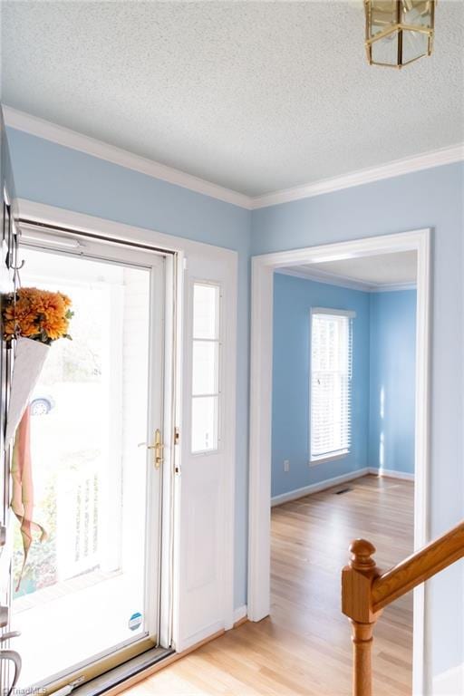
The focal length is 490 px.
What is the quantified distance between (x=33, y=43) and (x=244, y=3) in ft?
2.28

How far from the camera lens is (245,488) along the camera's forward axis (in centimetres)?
314

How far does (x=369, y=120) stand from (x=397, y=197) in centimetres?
58

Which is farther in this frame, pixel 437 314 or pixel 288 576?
pixel 288 576

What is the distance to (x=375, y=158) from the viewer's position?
8.13 feet

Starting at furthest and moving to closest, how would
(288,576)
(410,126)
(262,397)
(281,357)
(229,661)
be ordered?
1. (281,357)
2. (288,576)
3. (262,397)
4. (229,661)
5. (410,126)

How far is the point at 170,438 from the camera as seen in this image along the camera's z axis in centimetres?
281

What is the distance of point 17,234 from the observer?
190cm

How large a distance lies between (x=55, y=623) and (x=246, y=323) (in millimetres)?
2095

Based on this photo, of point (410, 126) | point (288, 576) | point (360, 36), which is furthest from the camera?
point (288, 576)

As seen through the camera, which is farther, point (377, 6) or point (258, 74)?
point (258, 74)

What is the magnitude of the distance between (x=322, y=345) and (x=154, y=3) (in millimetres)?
5355

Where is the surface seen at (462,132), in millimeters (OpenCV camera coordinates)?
(1013, -945, 2162)

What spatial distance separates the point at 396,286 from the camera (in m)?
7.00

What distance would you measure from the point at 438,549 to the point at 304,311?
16.5 feet

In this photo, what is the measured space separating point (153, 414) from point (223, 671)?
1.39 m

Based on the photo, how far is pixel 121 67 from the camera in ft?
5.56

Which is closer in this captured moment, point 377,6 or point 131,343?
point 377,6

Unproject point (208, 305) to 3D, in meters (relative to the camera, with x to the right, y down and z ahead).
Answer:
(-0.14, -0.25, 2.94)

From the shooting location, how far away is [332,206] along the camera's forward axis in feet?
9.21

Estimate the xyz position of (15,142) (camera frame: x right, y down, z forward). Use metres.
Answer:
(-0.90, -0.85, 2.05)

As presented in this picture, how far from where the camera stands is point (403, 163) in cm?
249

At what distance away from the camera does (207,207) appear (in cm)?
291
